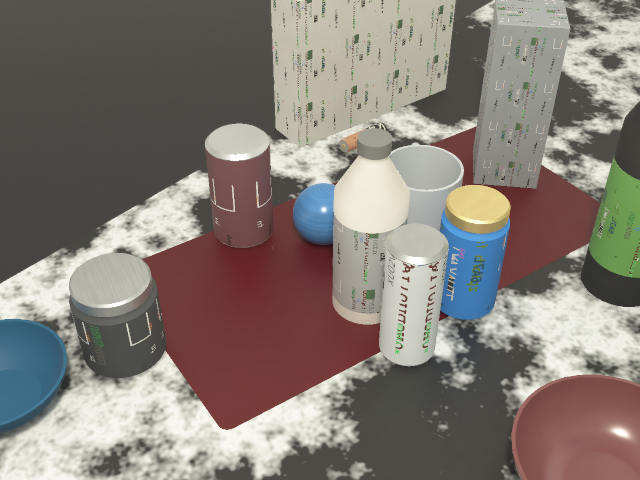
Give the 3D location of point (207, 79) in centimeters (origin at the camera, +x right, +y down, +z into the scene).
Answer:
(-39.3, -56.0, 283.8)

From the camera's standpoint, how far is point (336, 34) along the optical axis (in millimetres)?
970

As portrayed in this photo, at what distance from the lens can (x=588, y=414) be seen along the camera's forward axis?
0.69 meters

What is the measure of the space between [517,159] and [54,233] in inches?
61.64

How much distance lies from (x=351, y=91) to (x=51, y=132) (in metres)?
1.78

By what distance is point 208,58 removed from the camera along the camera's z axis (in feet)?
9.70

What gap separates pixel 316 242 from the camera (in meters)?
0.87

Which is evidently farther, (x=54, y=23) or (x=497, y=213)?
(x=54, y=23)

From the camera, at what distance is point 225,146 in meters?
0.82

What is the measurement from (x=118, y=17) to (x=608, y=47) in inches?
94.50

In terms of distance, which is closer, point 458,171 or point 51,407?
point 51,407

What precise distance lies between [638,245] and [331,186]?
0.31 meters

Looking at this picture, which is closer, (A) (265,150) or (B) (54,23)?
(A) (265,150)

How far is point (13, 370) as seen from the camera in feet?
2.45

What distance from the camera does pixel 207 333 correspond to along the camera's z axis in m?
0.79

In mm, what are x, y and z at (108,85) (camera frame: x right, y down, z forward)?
(-730, -533, 2805)

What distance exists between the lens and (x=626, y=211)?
753 mm
